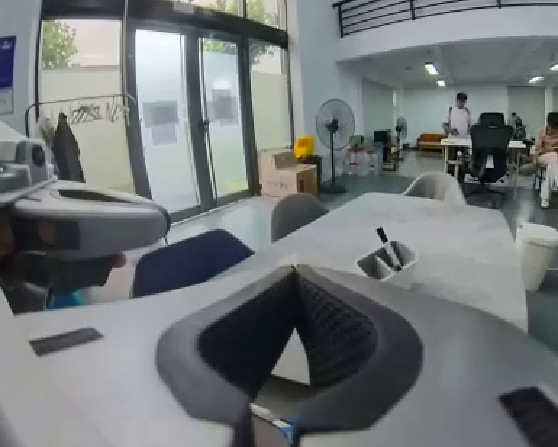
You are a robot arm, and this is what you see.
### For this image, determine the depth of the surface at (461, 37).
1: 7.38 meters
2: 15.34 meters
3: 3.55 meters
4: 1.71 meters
4

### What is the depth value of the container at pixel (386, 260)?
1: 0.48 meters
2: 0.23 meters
1

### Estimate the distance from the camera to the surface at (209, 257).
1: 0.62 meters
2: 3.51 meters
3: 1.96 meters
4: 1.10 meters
1

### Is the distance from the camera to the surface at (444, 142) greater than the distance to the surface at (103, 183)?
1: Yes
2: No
1

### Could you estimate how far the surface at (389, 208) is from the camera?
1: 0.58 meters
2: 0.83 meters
2

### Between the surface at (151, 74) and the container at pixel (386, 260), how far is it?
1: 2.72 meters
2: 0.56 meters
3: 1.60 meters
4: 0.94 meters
1

